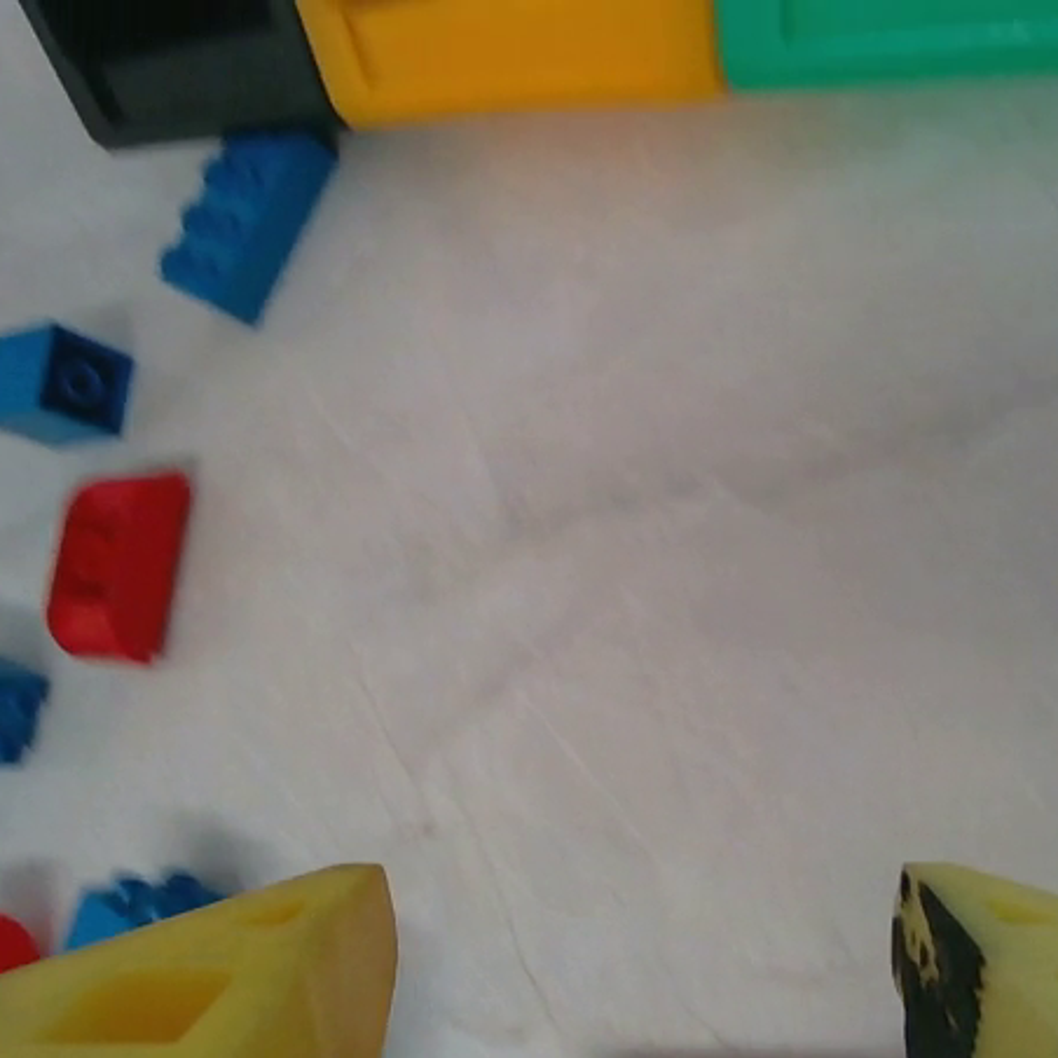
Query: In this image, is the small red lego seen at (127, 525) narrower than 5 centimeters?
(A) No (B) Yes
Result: (B)
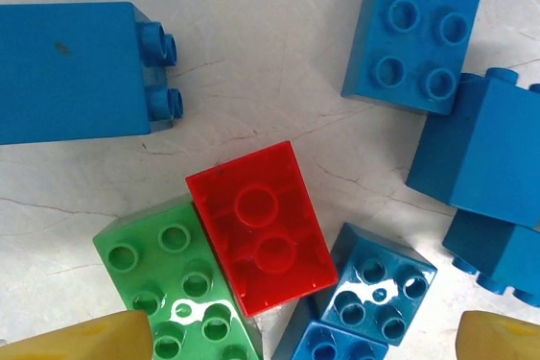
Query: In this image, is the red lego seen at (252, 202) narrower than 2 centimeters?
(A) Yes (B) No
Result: (B)
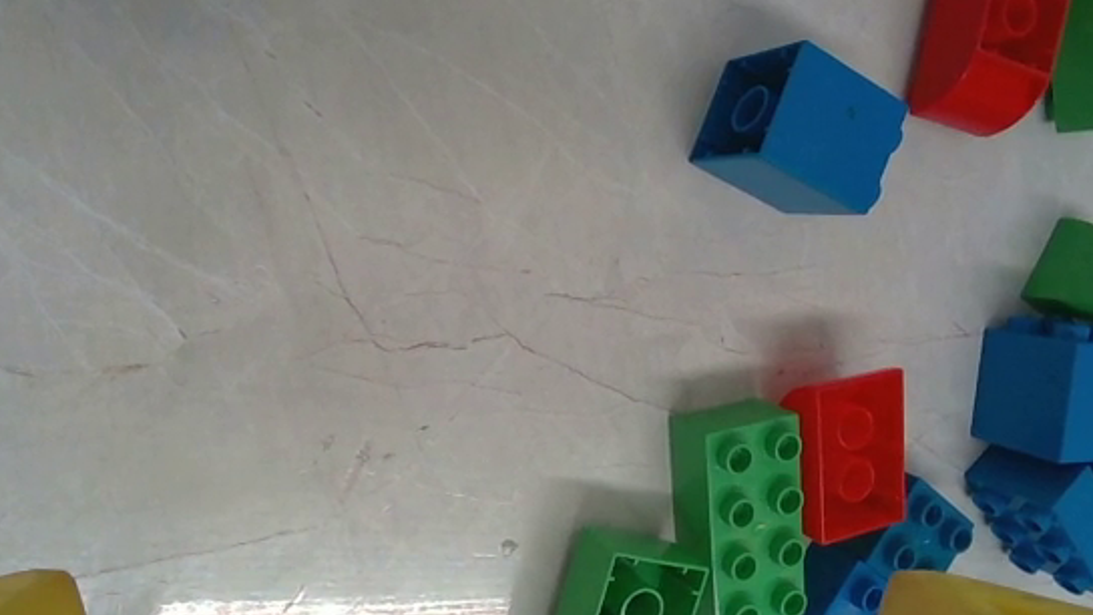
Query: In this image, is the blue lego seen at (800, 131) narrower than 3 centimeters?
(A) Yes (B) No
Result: (B)
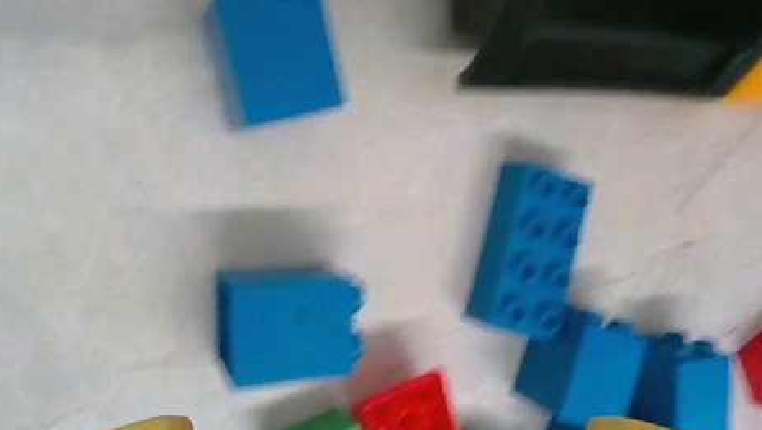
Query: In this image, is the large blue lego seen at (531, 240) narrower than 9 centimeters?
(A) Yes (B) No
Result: (A)
